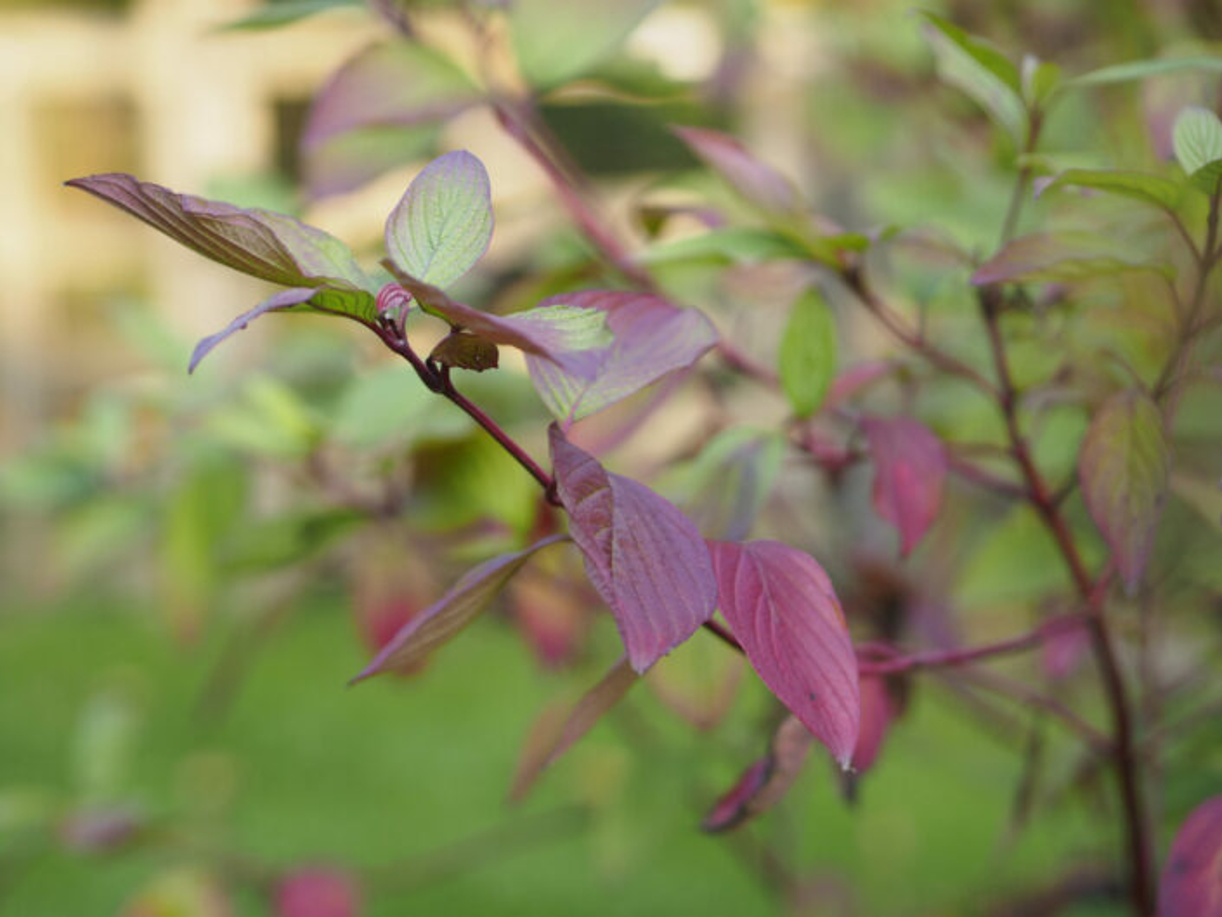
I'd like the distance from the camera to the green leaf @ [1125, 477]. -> About 52.6 centimetres
